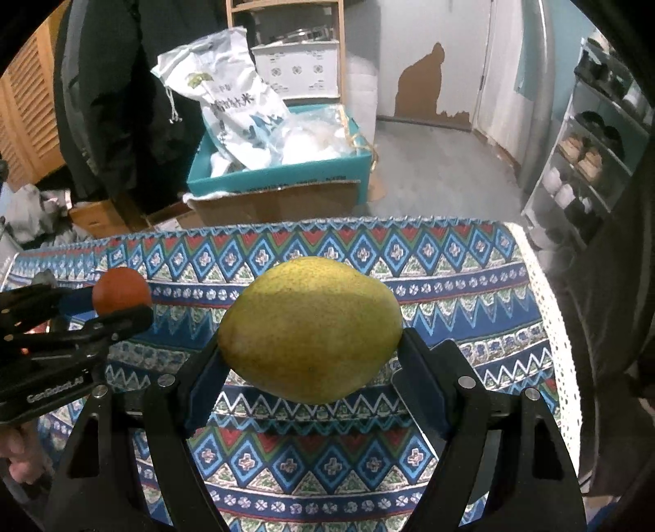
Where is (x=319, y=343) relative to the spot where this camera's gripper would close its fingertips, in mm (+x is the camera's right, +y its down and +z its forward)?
(0, -9, -43)

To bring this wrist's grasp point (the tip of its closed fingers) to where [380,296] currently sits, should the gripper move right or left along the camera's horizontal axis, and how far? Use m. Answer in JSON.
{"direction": "right", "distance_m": 0.025}

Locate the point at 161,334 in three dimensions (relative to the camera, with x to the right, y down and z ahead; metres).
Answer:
(-0.169, 0.076, 0.231)

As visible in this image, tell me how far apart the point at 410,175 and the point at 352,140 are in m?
0.720

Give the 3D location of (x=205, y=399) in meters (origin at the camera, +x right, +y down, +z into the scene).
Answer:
(-0.040, 0.049, 0.076)

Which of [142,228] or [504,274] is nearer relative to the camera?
[504,274]

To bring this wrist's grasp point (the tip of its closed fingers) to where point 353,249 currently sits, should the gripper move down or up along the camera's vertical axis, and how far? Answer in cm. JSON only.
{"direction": "up", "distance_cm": 5.2}

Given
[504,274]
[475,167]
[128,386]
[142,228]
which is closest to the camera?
[128,386]

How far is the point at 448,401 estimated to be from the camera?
0.063 metres

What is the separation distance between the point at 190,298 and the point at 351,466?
0.770ft

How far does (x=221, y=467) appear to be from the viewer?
0.514 feet

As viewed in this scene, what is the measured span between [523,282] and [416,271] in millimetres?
139

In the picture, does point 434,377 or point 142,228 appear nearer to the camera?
point 434,377

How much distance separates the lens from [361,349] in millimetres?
90

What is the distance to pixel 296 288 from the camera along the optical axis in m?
0.093

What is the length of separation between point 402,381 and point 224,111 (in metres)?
0.515

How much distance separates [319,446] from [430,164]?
1.228 metres

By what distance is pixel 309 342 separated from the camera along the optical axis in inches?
3.39

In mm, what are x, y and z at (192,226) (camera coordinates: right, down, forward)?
(-361, -111, 666)

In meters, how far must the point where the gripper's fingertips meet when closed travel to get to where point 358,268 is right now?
0.143

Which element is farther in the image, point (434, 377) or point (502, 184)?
point (502, 184)

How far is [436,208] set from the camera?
2.867 ft

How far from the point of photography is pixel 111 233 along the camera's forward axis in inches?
30.05

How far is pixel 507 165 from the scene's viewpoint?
1.098m

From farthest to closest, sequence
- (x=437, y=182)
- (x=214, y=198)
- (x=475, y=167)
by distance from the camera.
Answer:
1. (x=475, y=167)
2. (x=437, y=182)
3. (x=214, y=198)

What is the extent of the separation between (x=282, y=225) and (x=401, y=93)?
1466 millimetres

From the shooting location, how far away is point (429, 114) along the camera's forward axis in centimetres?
130.5
